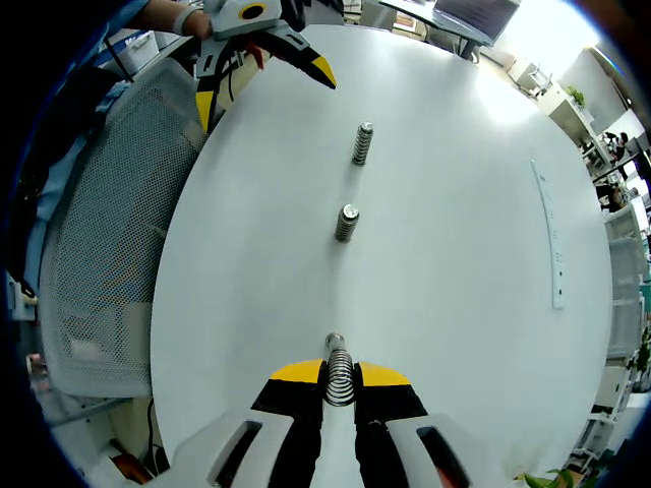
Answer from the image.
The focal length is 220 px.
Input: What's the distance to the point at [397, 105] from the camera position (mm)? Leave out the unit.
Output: 262
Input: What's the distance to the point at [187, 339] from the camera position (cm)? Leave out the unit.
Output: 17.9
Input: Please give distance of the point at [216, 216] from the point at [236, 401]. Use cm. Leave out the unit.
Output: 20.0
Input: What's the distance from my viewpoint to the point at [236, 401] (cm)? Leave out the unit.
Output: 17.0
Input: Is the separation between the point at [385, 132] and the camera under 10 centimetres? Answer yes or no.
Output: No
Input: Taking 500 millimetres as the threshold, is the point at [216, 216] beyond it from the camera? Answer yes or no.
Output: No
